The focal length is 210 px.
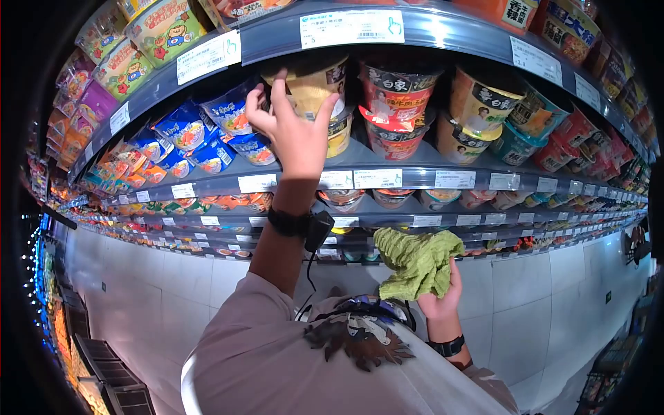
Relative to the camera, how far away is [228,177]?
463 mm

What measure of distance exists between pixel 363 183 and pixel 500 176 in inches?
12.46

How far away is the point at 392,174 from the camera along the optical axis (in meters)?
0.404

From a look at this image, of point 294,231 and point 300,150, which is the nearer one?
point 300,150

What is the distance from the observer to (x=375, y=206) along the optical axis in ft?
2.180

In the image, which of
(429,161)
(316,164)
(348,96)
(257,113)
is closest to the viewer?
(257,113)

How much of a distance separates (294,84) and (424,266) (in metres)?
0.348

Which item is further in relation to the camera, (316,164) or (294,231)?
(294,231)

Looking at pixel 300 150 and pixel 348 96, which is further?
pixel 348 96

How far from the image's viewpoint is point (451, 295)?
1.098 ft

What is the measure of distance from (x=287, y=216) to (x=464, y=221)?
0.590 metres

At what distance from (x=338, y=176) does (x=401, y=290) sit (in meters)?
0.246

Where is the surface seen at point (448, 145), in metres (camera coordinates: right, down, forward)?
(0.208, -0.126, 0.363)

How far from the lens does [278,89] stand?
0.216m

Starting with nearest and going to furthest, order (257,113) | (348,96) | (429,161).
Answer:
(257,113), (348,96), (429,161)

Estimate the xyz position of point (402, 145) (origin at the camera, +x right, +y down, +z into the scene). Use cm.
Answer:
(10.6, -11.4, 34.9)

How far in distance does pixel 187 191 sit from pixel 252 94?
390 millimetres

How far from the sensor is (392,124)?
31.2cm

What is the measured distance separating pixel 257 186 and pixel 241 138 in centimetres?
12.6

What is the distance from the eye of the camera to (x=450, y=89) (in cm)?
27.7

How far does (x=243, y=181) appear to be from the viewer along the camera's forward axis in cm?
43.6

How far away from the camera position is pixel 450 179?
394 mm

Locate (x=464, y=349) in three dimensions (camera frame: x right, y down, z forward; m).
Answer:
(0.262, 0.296, 0.325)
